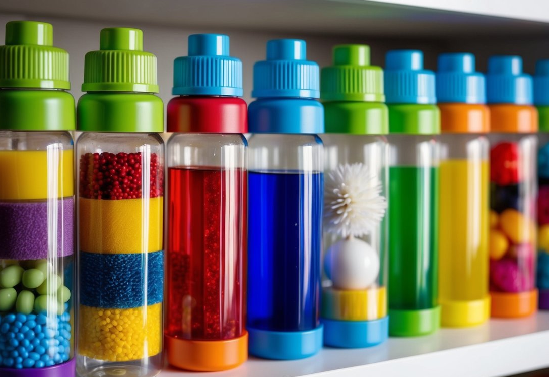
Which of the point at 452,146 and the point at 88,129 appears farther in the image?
the point at 452,146

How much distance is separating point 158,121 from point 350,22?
301 mm

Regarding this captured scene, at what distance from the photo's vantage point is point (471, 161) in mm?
764

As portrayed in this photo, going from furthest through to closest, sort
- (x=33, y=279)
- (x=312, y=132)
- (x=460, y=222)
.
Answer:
(x=460, y=222), (x=312, y=132), (x=33, y=279)

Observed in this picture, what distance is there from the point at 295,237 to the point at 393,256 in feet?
0.47

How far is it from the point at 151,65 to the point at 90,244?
0.15 meters

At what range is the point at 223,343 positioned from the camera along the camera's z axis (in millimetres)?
599

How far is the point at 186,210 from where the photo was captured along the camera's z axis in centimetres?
60

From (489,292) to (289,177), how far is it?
1.04 ft

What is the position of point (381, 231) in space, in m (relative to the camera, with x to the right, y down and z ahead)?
(0.11, 0.04, 0.70)

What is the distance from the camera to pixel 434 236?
0.74 metres

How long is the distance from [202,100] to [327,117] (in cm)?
14

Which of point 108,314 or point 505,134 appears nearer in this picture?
point 108,314

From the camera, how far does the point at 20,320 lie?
521mm

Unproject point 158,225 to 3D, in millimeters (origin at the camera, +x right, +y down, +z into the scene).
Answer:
(-98, 31, 584)

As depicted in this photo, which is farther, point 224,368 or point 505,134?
point 505,134

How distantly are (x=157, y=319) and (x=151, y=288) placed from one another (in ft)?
0.09

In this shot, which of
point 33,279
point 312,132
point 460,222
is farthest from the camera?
point 460,222

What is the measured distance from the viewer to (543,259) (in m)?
0.83

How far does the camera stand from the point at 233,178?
0.61m

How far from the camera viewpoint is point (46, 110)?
52 cm

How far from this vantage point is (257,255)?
2.14 feet

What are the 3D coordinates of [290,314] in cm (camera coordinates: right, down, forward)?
(2, 12, 64)
